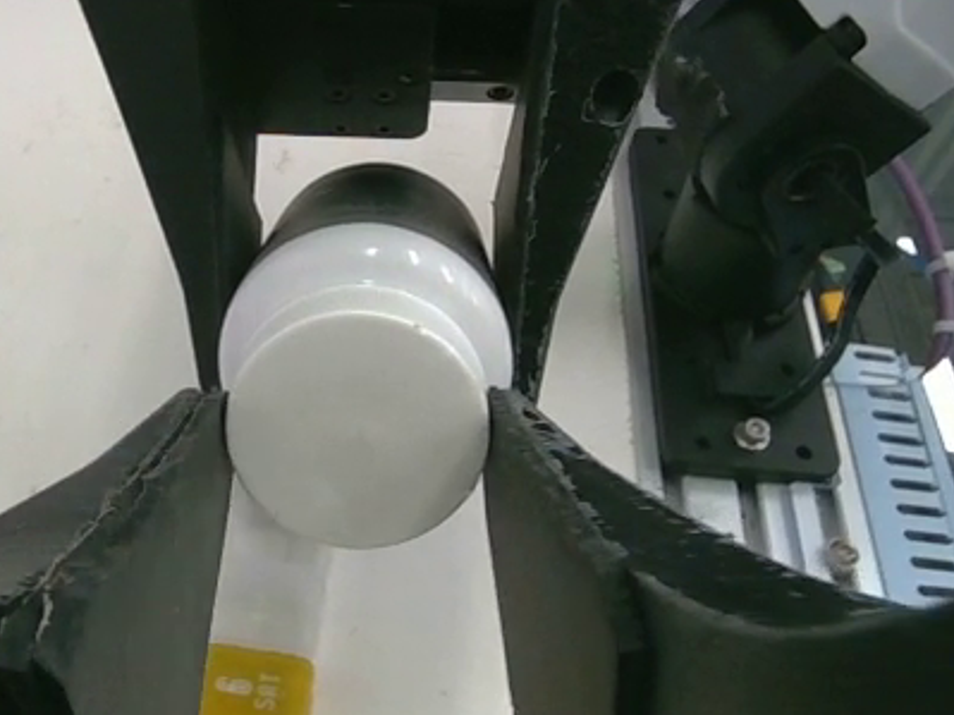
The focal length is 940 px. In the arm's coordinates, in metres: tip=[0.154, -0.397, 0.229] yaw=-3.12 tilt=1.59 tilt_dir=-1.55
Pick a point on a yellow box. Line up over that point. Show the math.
Yellow box: pixel (259, 694)
Going straight down, the gripper lands at: (353, 412)
Error right in the picture ≈ -0.031 m
Error up in the picture ≈ 0.014 m, ignoring height (the point only appears below the landing spot because of the viewpoint)
Picture right, in the arm's axes = (cos(yaw), sin(yaw)) = (cos(-3.12), sin(-3.12)) = (-1.000, -0.022)
Picture up, in the arm's axes = (-sin(yaw), cos(yaw)) = (0.022, -1.000)
Move = error right × picture right + error up × picture up = -0.031 × (-1.000, -0.022) + 0.014 × (0.022, -1.000) = (0.031, -0.013) m
New position = tip + move = (0.154, -0.397) + (0.031, -0.013) = (0.185, -0.410) m
Length of the move = √(0.031² + (-0.013)²) = 0.034 m
Lined up before moving (within 0.02 m)? 0.034 ≥ 0.02, so no
